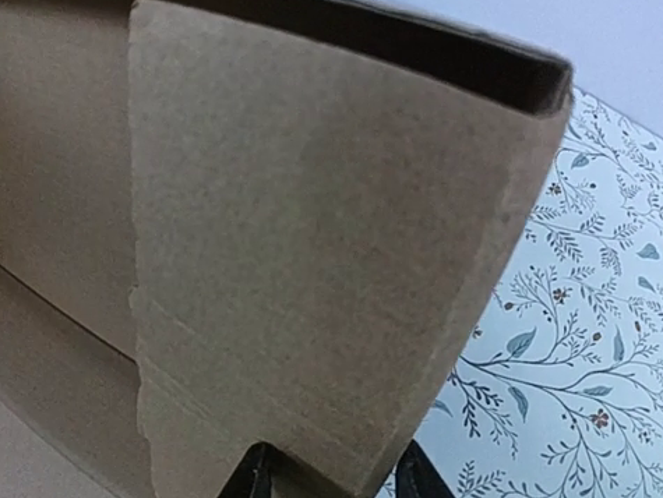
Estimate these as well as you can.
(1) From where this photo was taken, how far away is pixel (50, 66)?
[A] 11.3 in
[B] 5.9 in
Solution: [B] 5.9 in
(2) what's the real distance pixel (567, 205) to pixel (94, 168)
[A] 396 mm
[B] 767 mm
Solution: [A] 396 mm
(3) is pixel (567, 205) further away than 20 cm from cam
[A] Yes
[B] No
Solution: [A] Yes
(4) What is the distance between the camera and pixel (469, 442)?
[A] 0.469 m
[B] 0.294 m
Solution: [B] 0.294 m
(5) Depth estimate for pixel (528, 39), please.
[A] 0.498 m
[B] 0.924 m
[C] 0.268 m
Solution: [A] 0.498 m
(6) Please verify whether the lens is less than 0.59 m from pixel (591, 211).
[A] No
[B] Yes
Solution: [B] Yes
